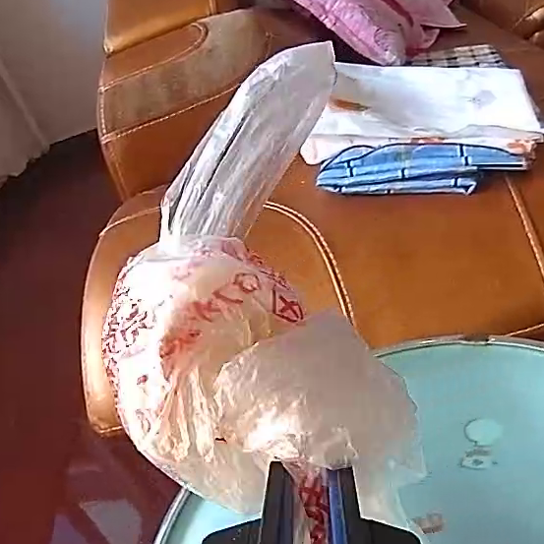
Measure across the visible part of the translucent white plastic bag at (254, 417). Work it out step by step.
True span ≈ 6.0 cm
Edges: (136, 445), (402, 384)
Apparent span = √((402 − 136)² + (445 − 384)²) = 273 px
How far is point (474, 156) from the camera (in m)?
0.774
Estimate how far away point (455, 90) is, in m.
0.950
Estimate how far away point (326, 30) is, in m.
1.259
